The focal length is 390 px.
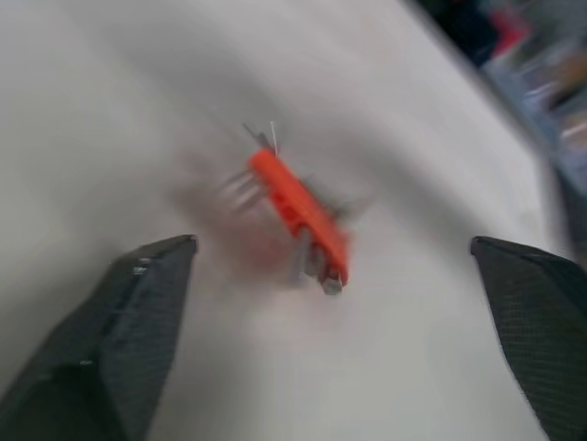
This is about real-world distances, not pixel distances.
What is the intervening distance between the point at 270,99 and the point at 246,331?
121 mm

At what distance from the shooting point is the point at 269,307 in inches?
4.94

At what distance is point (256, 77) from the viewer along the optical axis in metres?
0.20

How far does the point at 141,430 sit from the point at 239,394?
0.04 metres

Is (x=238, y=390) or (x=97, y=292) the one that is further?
(x=238, y=390)

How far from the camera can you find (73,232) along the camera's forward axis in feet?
0.32

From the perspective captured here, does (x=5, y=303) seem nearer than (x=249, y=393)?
Yes

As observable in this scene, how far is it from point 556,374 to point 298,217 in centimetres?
7.1

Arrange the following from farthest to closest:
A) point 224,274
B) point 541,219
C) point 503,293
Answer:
point 541,219 > point 224,274 > point 503,293

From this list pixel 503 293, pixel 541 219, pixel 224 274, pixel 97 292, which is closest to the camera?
pixel 97 292

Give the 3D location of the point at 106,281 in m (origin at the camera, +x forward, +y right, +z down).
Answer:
(0.069, -0.033, 0.011)

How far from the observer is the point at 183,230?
120mm

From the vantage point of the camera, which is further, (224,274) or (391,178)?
(391,178)

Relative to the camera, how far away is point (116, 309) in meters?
0.06

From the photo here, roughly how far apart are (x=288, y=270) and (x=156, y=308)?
0.221 ft

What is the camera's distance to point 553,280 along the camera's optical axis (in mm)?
70

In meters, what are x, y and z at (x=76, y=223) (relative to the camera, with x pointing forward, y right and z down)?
(0.100, -0.056, 0.001)

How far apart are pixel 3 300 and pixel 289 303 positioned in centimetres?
7.9

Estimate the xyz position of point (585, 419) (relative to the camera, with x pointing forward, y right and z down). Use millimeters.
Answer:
(63, 48, 33)

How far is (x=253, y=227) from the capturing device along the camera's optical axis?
0.14m

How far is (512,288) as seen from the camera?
8.3 centimetres

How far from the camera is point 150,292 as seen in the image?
0.07 meters
